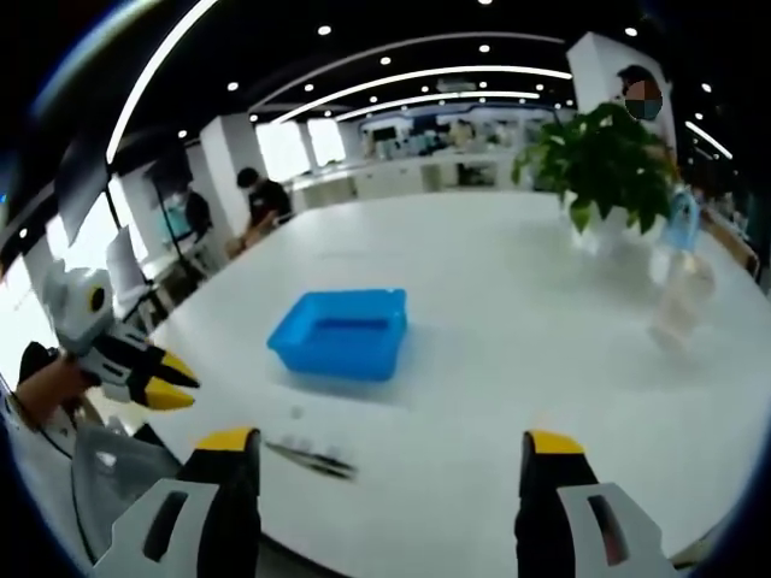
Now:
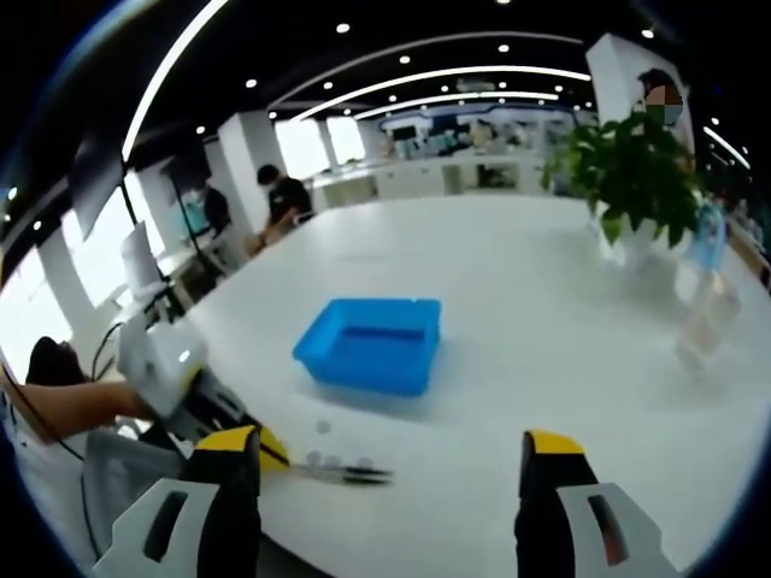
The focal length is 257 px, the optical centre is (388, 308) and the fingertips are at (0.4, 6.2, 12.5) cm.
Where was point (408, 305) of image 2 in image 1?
[379, 295]
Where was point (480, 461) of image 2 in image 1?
[449, 443]
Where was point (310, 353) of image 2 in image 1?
[283, 343]
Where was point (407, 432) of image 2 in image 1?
[377, 416]
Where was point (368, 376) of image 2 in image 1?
[337, 362]
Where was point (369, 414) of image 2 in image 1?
[340, 400]
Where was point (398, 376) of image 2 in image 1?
[367, 362]
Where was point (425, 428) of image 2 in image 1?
[394, 411]
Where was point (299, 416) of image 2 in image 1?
[273, 403]
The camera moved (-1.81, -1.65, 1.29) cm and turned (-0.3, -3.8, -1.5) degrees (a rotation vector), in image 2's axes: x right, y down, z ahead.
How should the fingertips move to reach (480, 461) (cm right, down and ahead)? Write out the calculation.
Same point in image 1: (449, 443)
Lens distortion: too large to triangulate
Depth by eye ≈ 20.2 cm
Right of the camera ≈ 8.8 cm
Down from the camera ≈ 14.7 cm
Offset = (right, down, depth) − fingertips = (8.8, 14.7, 20.2) − (0.4, 6.2, 12.5) = (8.4, 8.5, 7.7) cm
Between the fingers? no
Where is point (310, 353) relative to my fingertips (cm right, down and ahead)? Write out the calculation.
Same point in image 1: (283, 343)
Lens distortion: small
Without the rotation = (283, 343) rotated by (0.3, 3.8, 1.5) degrees = (302, 338)
Parallax in y = 338 − 353 = -15 px
Pixels from centre = 338 − 308 = 30 px
Depth = (focal length × move down − pixels from centre × move ahead) / parallax = (257 × (-1.65) − 30 × 1.29) / (-15) = (-424.05 − 38.7) / (-15) = -462.75 / (-15) = 30.9 cm
Right of the camera ≈ -9.8 cm
Down from the camera ≈ 5.7 cm
Offset = (right, down, depth) − fingertips = (-9.8, 5.7, 30.9) − (0.4, 6.2, 12.5) = (-10.2, -0.5, 18.4) cm
Between the fingers? no
